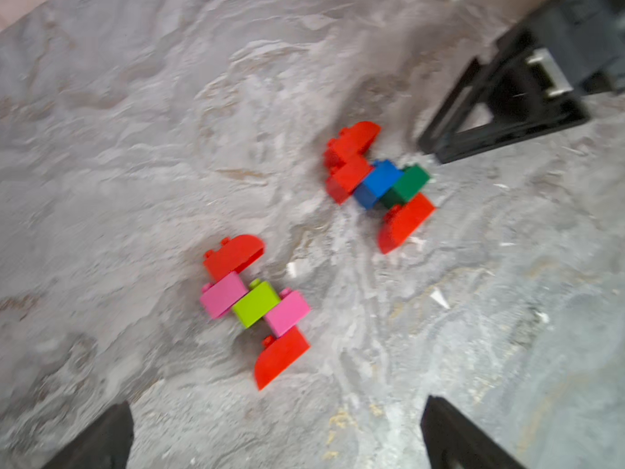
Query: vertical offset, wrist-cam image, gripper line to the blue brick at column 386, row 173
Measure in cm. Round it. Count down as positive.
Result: -2
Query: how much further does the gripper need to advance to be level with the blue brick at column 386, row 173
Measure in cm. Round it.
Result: 19
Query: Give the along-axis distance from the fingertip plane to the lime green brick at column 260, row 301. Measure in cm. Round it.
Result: 12
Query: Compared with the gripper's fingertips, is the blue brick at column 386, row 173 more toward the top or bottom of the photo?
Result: top
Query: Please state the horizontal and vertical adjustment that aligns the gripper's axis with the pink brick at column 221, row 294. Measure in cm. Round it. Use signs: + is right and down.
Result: (-4, 5)
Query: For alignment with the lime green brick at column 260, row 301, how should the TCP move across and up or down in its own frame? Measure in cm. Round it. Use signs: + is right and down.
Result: (-1, 5)
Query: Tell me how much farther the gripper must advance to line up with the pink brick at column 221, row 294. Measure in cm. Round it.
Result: 13
